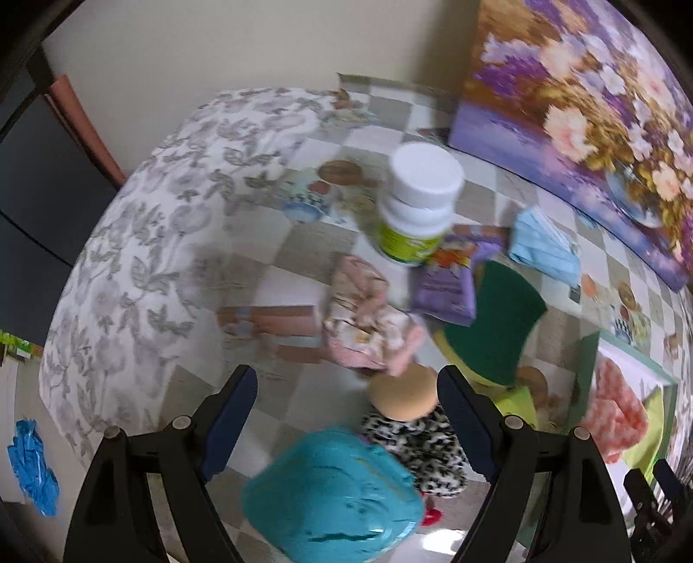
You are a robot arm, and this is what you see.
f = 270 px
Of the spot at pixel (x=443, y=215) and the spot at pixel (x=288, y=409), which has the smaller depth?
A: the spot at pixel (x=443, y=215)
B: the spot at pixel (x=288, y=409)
A
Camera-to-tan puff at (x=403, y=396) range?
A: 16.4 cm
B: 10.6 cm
A
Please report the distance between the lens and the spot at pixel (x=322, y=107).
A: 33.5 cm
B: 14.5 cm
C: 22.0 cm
A
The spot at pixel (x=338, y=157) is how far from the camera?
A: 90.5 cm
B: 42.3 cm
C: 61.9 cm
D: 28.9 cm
D
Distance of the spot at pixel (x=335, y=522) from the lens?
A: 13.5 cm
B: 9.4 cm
B
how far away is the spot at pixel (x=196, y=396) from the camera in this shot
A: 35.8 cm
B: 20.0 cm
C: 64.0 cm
B
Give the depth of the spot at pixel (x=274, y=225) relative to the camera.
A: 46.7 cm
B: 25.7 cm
B
